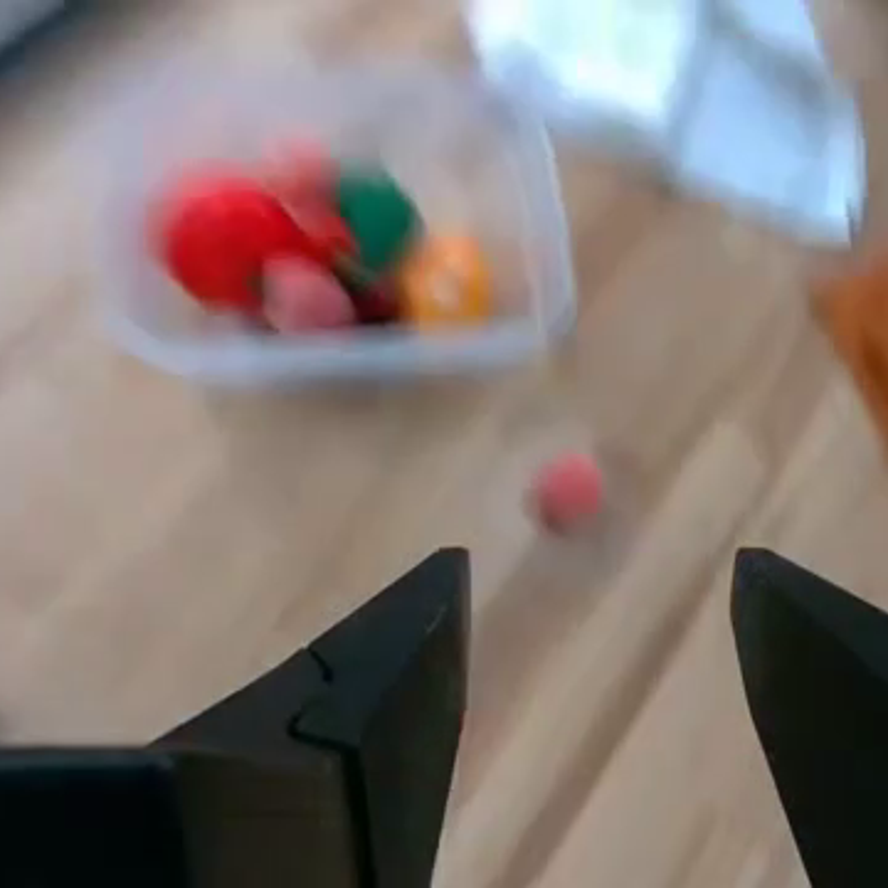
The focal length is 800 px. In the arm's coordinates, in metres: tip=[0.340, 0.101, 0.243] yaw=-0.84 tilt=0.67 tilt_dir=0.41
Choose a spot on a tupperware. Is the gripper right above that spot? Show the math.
Tupperware: at (329, 247)
Spot straight below the gripper: (427, 655)
Error right in the image ≈ -0.052 m
Error up in the image ≈ 0.166 m
Image right, in the arm's axes = (cos(yaw), sin(yaw)) = (cos(-0.84), sin(-0.84)) = (0.667, -0.745)
Image up, in the arm's axes = (-sin(yaw), cos(yaw)) = (0.745, 0.667)
Move = error right · image right + error up · image up = -0.052 · (0.667, -0.745) + 0.166 · (0.745, 0.667) = (0.089, 0.149) m
Target = tip + move = (0.340, 0.101) + (0.089, 0.149) = (0.429, 0.250) m
Distance to move = √(0.089² + 0.149²) = 0.174 m
Lined up (within 0.02 m)? 0.174 ≥ 0.02, so no
